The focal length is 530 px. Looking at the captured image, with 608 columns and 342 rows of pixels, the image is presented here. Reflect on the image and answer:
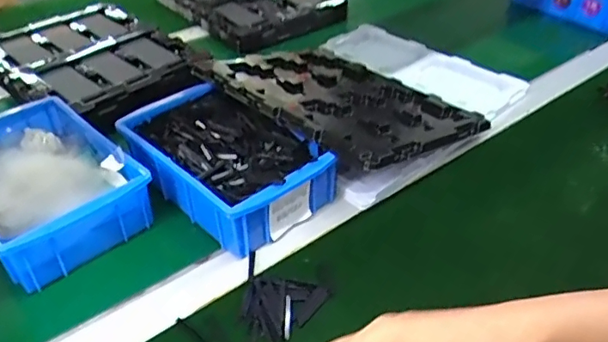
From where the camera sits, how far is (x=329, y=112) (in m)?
0.57

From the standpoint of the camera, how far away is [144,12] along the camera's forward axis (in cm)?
94.7

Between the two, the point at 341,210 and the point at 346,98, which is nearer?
the point at 341,210

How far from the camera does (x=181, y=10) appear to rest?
88.8 cm

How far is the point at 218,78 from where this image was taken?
60.2 centimetres

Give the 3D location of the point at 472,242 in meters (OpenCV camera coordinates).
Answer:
(0.173, 0.074, 0.546)

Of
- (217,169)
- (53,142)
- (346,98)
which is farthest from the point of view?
(346,98)

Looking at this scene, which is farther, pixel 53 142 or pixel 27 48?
pixel 27 48

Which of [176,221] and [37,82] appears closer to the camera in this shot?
[176,221]

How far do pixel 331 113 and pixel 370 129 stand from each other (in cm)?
4.9

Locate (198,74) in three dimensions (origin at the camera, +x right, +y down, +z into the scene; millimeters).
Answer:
(-120, -111, 609)

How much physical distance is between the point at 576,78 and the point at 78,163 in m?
0.72

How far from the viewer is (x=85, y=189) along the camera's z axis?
1.597 ft

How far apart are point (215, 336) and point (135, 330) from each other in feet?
0.21

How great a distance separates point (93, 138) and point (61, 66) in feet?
0.78

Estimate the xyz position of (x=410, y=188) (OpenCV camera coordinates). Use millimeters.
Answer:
(111, 18, 553)

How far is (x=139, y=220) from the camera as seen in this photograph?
488mm

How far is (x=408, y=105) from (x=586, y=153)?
0.698 feet

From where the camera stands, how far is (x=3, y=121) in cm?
55.1

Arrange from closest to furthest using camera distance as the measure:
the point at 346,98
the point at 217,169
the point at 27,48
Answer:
the point at 217,169 → the point at 346,98 → the point at 27,48

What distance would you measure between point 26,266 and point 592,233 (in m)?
0.49

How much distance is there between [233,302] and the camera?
429mm

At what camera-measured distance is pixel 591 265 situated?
51.6 cm
